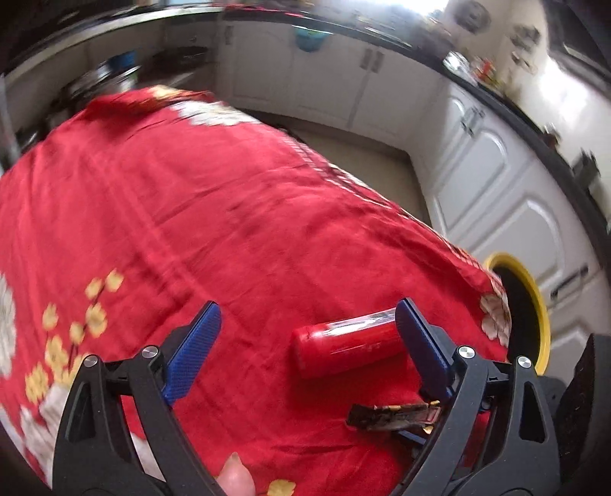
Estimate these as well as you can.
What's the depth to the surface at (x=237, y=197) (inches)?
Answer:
7.6
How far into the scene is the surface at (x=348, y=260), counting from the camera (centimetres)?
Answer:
18.8
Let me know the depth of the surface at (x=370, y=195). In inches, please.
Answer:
9.9
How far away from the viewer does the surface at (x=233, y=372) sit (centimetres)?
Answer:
12.4
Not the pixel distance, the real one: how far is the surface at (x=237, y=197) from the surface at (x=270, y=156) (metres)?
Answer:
0.071
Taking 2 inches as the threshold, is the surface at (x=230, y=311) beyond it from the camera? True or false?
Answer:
True
